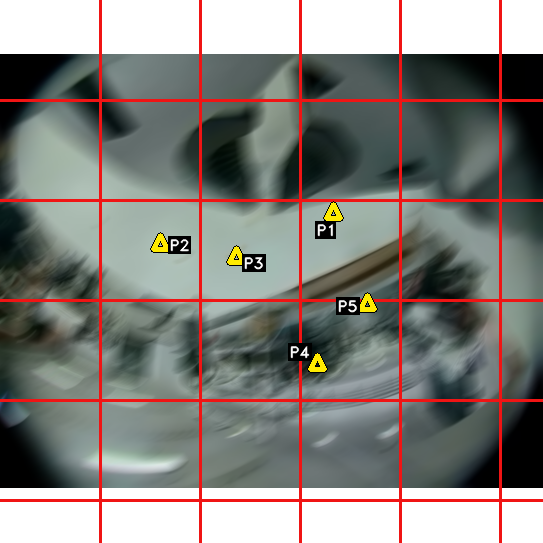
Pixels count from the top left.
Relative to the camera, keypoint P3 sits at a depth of 20 cm.
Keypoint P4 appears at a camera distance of 245 cm.
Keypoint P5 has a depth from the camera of 195 cm.
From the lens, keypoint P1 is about 15 cm away.
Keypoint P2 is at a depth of 16 cm.
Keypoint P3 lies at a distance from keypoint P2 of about 12 cm.
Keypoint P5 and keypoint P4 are 173 cm apart.
